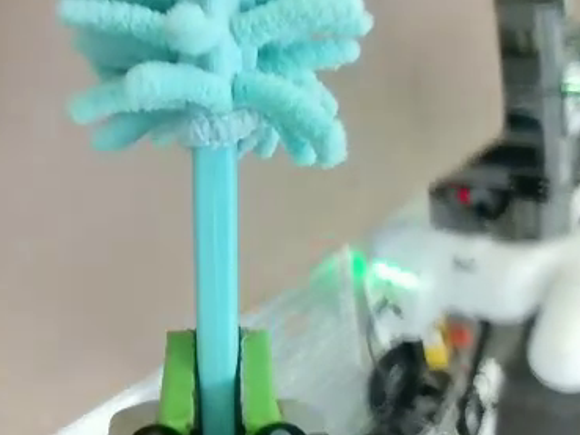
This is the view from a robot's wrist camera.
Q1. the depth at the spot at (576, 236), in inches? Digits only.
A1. 30.6

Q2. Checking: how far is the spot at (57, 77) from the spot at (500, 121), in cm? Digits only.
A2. 74.7

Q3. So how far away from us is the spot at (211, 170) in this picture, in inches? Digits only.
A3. 5.1

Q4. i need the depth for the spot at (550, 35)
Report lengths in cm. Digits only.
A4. 158.3

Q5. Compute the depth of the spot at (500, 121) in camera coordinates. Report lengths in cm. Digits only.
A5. 90.2

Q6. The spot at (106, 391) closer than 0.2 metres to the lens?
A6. no

